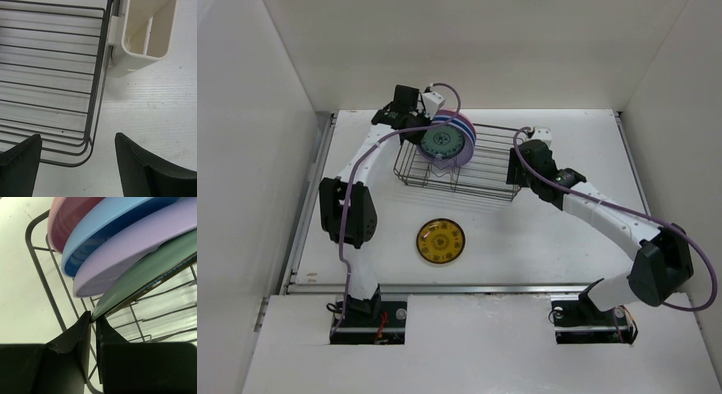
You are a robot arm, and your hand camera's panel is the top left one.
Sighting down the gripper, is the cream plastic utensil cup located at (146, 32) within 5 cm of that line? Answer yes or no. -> No.
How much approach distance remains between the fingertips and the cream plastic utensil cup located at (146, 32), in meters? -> 0.113 m.
